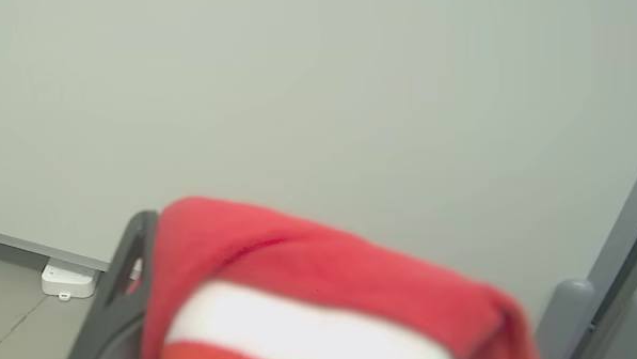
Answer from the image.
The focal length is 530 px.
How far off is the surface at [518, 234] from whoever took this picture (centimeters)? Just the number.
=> 70.7
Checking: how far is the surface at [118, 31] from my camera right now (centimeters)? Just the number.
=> 64.8
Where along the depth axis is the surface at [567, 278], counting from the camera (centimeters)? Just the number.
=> 72.5
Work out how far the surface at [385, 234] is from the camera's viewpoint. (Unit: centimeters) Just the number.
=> 72.6
